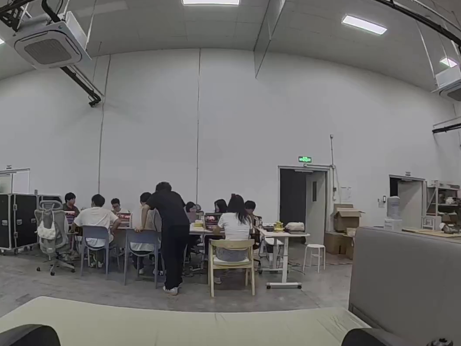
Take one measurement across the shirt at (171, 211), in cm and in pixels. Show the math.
Actual span ≈ 52.5 cm
Edge pixels: (158, 191), (180, 225)
Apparent span = √((180 - 158)² + (225 - 191)²) = 40 px
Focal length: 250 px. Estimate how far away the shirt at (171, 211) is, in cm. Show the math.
Depth = focal length × actual span / apparent span = 250 × 52.5 / 40 = 328.1 cm
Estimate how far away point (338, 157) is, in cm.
607.2
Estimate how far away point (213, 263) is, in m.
3.009
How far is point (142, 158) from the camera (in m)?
6.038
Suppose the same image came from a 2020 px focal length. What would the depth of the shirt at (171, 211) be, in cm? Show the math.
Depth = focal length × actual span / apparent span = 2020 × 52.5 / 40 = 2651.2 cm
